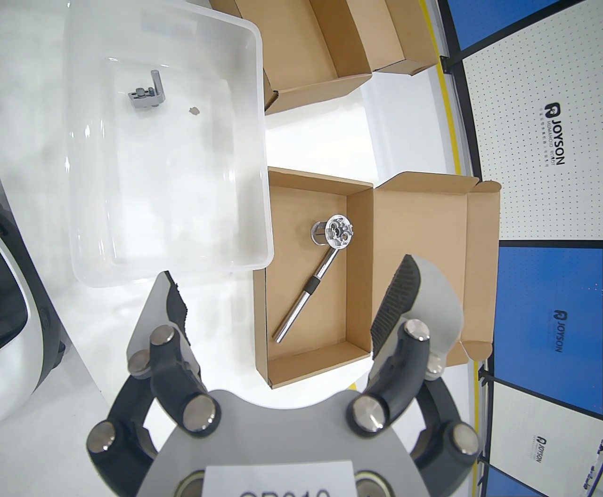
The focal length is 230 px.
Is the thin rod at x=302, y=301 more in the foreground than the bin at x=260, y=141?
No
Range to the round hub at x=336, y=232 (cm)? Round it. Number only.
38
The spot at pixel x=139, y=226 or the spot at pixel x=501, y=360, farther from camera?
spot at pixel x=501, y=360
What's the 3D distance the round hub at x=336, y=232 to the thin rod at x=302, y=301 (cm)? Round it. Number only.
14
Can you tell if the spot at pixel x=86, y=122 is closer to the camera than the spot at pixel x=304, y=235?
Yes
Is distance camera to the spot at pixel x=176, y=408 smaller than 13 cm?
Yes
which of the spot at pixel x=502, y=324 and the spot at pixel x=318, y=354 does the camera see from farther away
spot at pixel x=502, y=324
